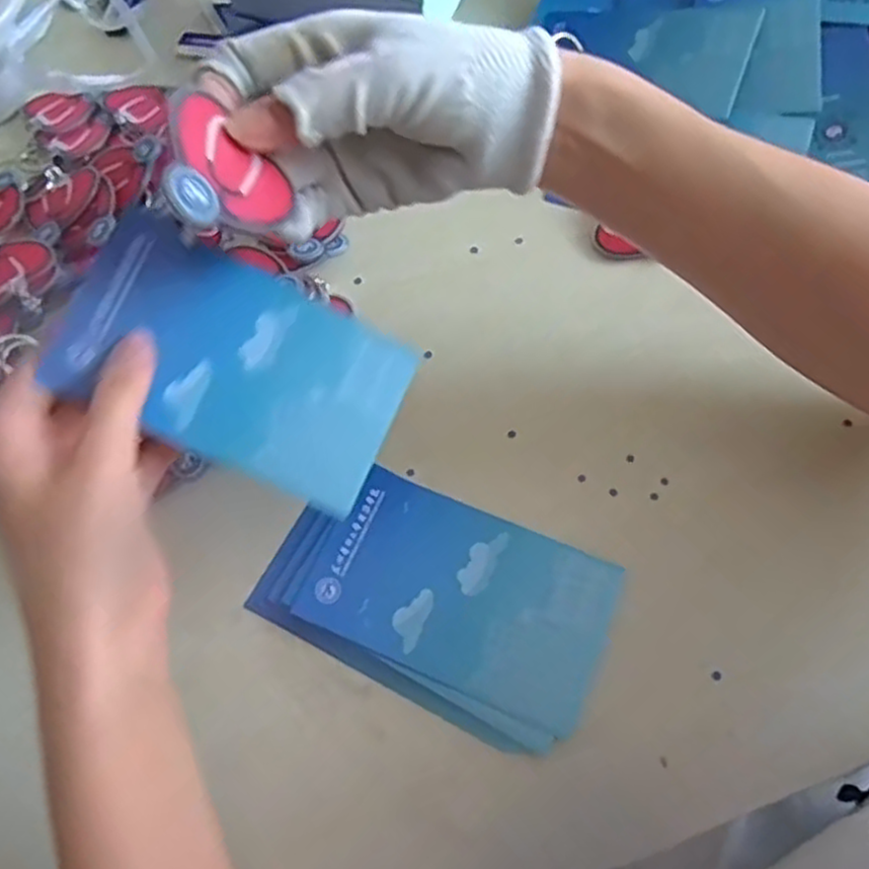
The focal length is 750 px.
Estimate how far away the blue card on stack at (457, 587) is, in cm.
34.4
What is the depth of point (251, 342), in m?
0.308
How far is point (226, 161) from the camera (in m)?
0.254
